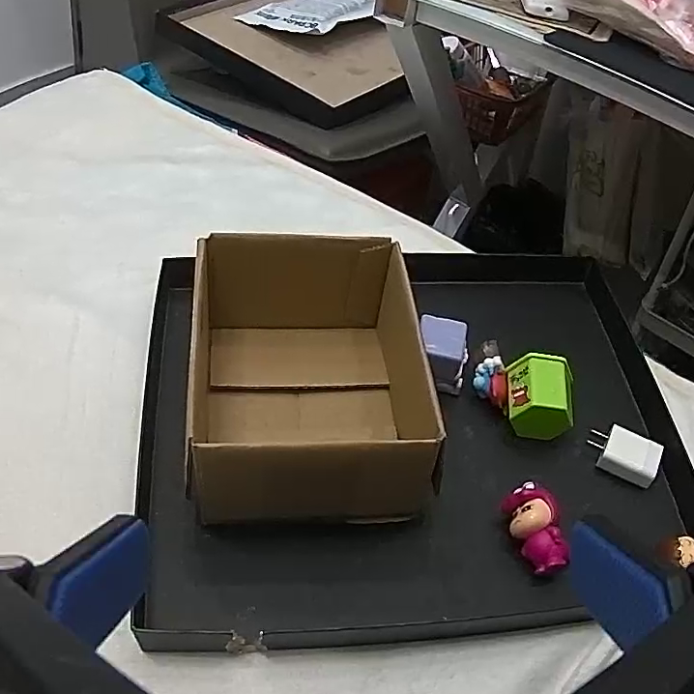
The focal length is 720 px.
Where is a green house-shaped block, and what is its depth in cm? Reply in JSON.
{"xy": [538, 377], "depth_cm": 51.9}
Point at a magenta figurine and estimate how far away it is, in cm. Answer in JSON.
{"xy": [533, 512], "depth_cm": 45.4}
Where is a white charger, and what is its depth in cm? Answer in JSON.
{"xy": [629, 456], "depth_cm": 50.8}
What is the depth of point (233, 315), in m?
0.559
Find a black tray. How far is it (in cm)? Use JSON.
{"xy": [447, 574], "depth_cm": 44.9}
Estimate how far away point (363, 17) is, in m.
1.118
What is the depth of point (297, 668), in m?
0.391
